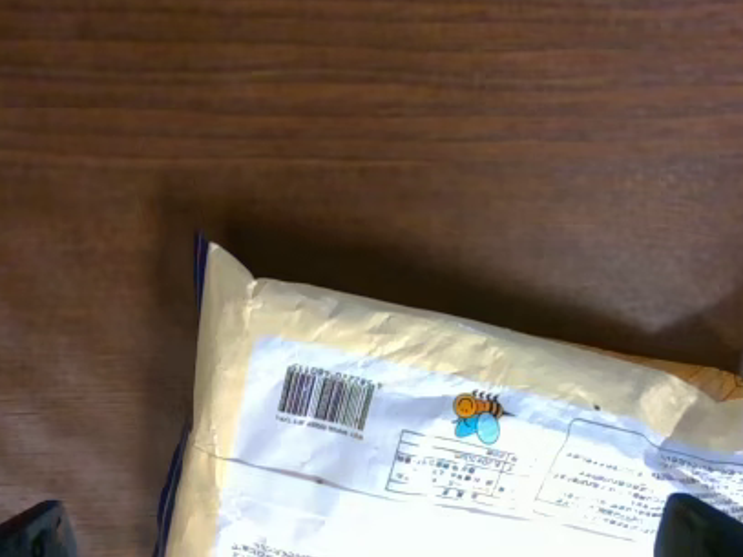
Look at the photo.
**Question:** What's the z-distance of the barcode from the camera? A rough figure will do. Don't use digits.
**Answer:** Seventeen centimetres

